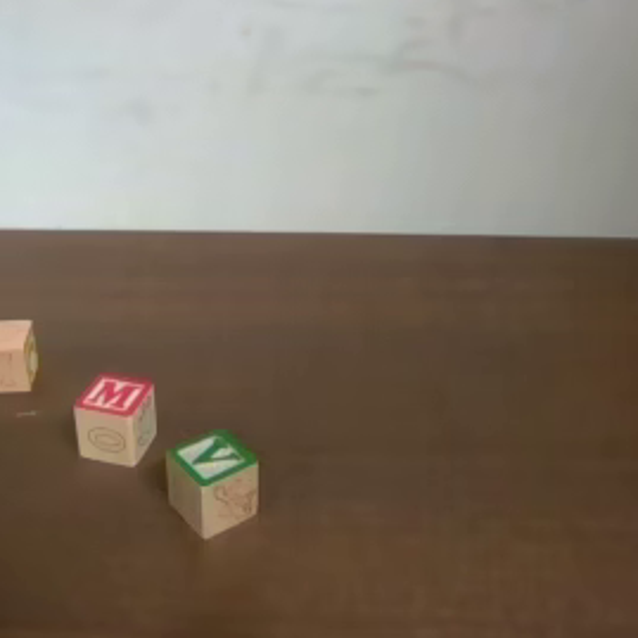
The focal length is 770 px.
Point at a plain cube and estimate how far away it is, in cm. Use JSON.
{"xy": [1, 347], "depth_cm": 41.3}
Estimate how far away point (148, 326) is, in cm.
49.4
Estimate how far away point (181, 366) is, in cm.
45.2
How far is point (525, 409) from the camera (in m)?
0.416
